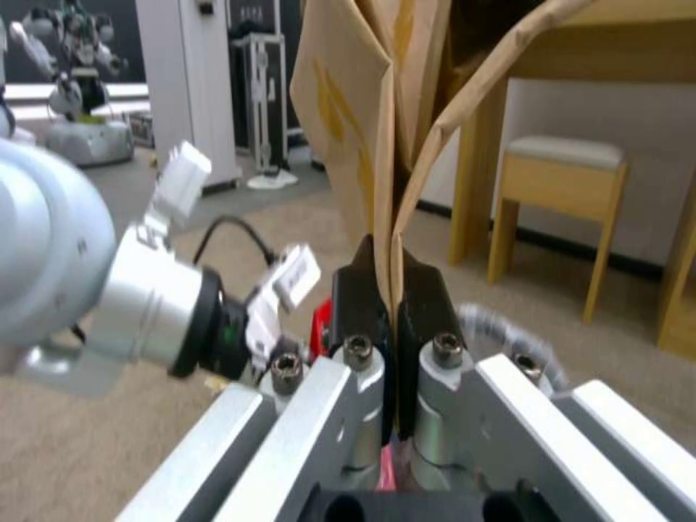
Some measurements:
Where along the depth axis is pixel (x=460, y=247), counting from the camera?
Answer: 1.51 metres.
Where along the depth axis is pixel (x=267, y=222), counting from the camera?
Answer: 1.86 metres.
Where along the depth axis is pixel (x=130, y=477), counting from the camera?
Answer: 0.70 metres.
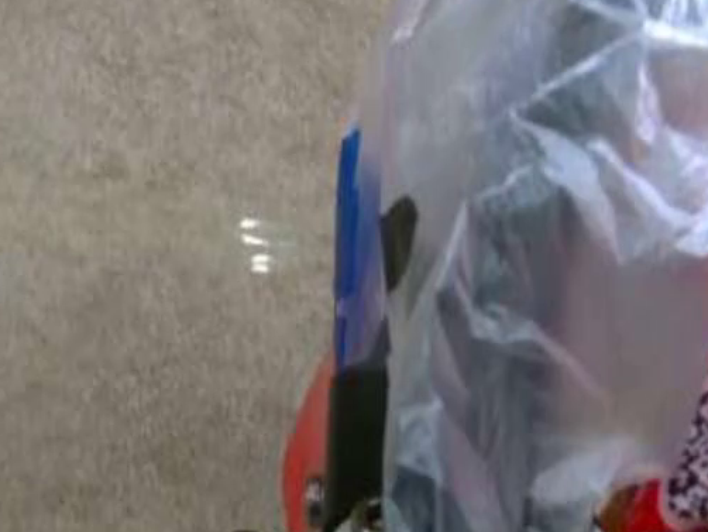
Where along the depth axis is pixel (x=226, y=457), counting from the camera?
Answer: 0.39 metres.
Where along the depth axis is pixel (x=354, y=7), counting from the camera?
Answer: 0.59 metres.
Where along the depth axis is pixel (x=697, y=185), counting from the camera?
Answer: 0.09 metres.
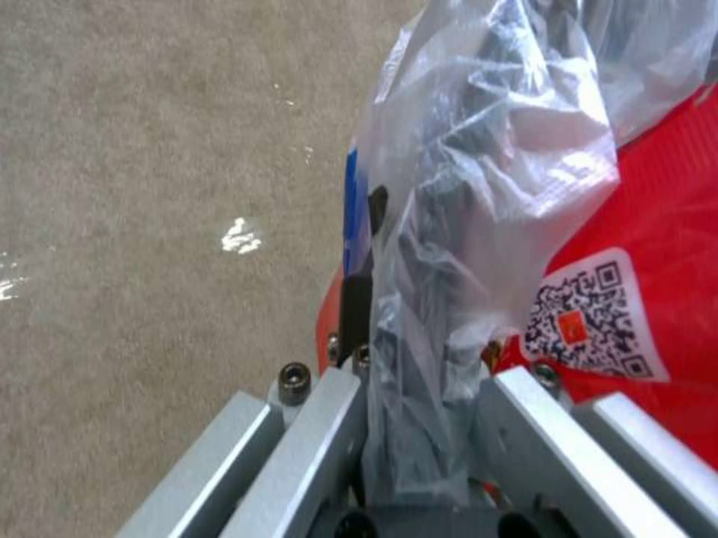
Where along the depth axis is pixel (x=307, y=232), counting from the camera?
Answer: 0.55 metres.
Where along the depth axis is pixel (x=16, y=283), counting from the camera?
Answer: 0.39 metres.
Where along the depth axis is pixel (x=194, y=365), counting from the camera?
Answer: 0.43 metres.
